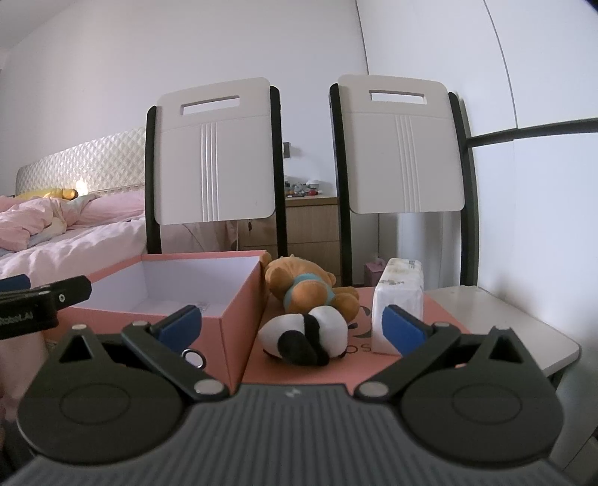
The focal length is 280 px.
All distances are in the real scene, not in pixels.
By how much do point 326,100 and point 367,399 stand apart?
1559 millimetres

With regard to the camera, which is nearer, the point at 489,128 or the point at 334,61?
the point at 489,128

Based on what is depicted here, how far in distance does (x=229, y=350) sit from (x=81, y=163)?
1.76 meters

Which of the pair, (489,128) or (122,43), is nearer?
(489,128)

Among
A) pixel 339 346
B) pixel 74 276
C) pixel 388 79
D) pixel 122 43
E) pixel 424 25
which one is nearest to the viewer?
pixel 339 346

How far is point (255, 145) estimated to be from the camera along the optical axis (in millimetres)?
588

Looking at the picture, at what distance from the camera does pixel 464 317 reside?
42.7 centimetres

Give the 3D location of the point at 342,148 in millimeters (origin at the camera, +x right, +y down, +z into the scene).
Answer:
(112, -200, 573)

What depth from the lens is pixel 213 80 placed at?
1.36m

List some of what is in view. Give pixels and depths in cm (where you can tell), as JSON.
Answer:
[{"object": "metal ring", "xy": [194, 357]}, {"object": "small white table", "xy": [523, 325], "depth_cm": 34.4}, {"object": "white tissue pack", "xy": [397, 298]}, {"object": "black-and-white panda plush", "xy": [302, 336], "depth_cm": 26.4}, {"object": "wooden nightstand", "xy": [309, 228], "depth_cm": 107.7}, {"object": "orange bear plush", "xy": [306, 285], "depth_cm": 33.5}]

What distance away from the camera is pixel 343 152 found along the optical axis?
57.4cm

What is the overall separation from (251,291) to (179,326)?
274 millimetres

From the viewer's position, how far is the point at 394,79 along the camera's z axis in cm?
56.2

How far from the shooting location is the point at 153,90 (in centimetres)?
136.5

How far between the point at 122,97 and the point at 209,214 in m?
1.46

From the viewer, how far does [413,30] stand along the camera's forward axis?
2.319 ft

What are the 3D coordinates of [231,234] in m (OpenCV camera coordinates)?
(-0.279, -0.034, 1.292)

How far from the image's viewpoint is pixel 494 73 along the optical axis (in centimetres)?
40.2
